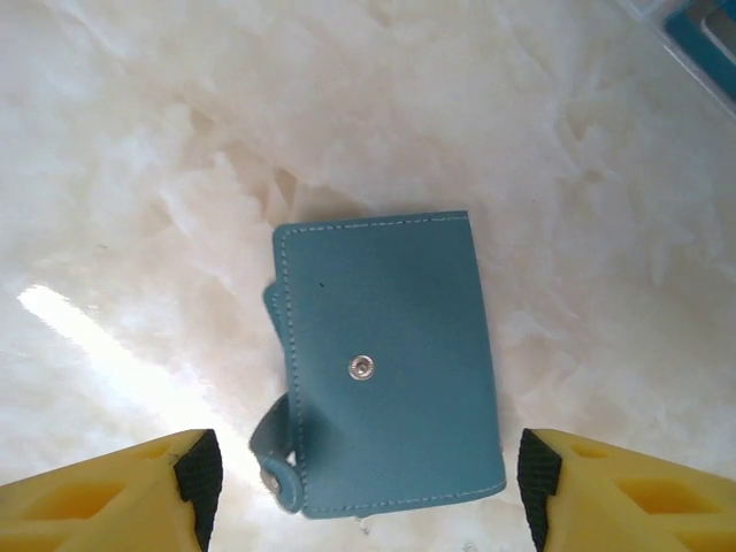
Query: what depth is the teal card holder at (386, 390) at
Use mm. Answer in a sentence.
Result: The teal card holder at (386, 390) sits 160 millimeters from the camera.
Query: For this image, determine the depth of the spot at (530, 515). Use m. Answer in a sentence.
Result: The range from the camera to the spot at (530, 515) is 0.088 meters.
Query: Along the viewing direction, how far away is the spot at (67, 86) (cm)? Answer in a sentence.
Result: The spot at (67, 86) is at a depth of 15.9 centimeters.
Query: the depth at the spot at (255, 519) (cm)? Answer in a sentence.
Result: The camera sees the spot at (255, 519) at a depth of 18.6 centimeters.
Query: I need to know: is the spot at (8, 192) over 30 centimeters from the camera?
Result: No
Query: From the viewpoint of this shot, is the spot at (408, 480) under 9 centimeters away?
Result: No
